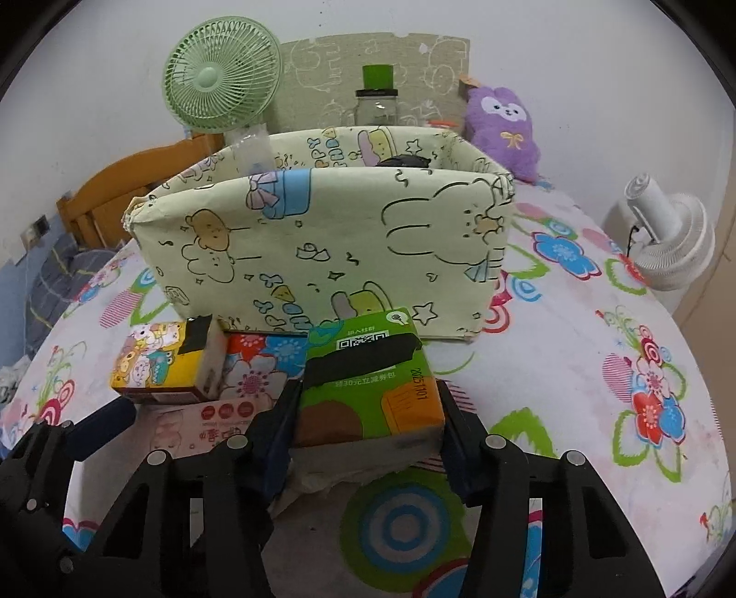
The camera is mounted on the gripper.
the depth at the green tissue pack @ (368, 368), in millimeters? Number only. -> 107
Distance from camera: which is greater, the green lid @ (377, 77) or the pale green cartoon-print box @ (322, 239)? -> green lid
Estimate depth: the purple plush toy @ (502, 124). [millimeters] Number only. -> 366
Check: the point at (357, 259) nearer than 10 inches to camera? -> yep
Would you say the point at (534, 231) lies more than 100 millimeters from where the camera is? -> yep
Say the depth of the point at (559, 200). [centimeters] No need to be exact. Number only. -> 34
